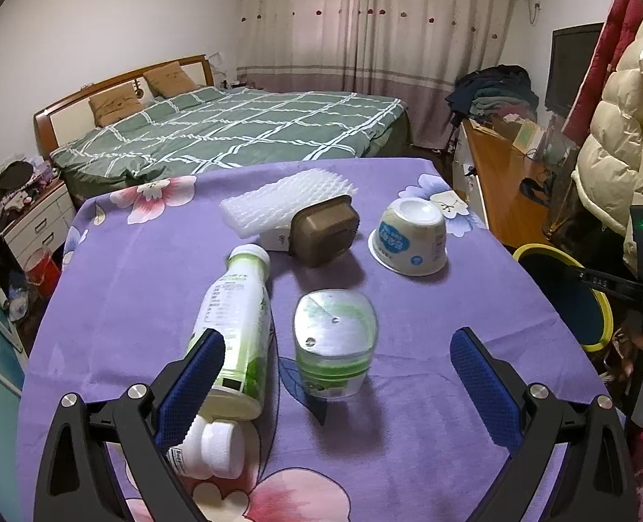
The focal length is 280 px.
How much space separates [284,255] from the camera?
29.9 centimetres

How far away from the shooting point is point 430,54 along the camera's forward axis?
2005mm

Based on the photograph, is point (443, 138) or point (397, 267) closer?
point (397, 267)

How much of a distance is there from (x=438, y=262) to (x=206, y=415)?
0.258m

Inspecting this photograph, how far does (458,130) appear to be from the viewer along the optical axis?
2024 mm

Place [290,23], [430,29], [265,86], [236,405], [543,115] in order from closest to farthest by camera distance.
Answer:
[236,405] < [543,115] < [430,29] < [290,23] < [265,86]

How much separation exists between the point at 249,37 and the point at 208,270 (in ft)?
11.478

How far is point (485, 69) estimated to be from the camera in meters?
1.833

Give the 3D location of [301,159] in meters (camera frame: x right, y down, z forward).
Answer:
(-0.069, -0.336, 0.878)

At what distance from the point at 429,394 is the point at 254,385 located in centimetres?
13.0

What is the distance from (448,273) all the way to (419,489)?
0.218m

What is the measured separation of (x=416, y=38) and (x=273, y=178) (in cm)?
274.9

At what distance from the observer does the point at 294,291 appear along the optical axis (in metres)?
0.264

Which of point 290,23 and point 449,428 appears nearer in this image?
point 449,428

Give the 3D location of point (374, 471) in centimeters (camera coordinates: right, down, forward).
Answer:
(3.3, 14.1, 14.4)

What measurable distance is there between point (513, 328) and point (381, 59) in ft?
9.627

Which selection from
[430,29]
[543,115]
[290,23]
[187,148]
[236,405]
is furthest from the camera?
[290,23]

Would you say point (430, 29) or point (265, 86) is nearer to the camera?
point (430, 29)

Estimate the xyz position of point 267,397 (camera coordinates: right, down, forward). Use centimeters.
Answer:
(-4.1, 10.1, 18.6)

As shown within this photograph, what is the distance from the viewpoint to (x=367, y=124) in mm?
1257

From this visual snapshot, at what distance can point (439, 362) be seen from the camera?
0.205m

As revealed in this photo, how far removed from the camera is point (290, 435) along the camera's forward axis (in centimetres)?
16.5

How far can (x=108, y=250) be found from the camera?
30.4cm
